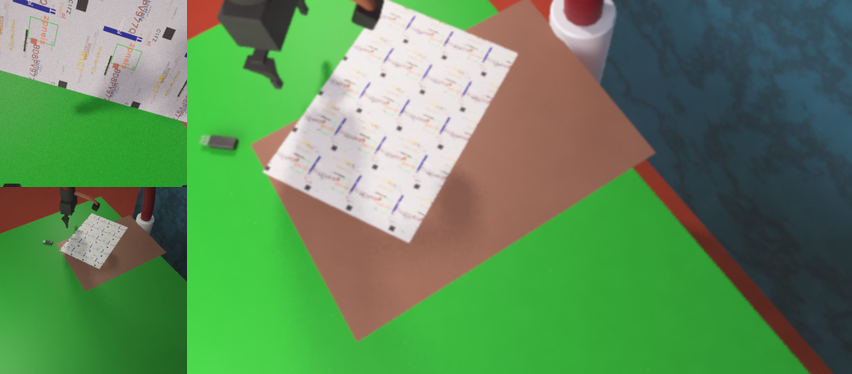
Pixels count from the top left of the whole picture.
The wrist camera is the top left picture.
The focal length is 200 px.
Q: How far apart are the spot at pixel 116,173 and the spot at pixel 92,185 in real space, point to point? A rough figure will do.
A: The distance from the spot at pixel 116,173 to the spot at pixel 92,185 is 3 centimetres.
Q: How distant is the spot at pixel 134,2 from the spot at pixel 146,158? A rough figure will do.
A: Measured in 3D, the distance from the spot at pixel 146,158 to the spot at pixel 134,2 is 14 centimetres.
Q: Tell which is farther away: the spot at pixel 52,114 or the spot at pixel 76,25.
A: Of the two, the spot at pixel 52,114 and the spot at pixel 76,25, the farther is the spot at pixel 52,114.
Q: Judging from the image, how far is the spot at pixel 52,114 from the spot at pixel 76,25? A rough figure will do.
A: From the spot at pixel 52,114 to the spot at pixel 76,25 it is 8 centimetres.
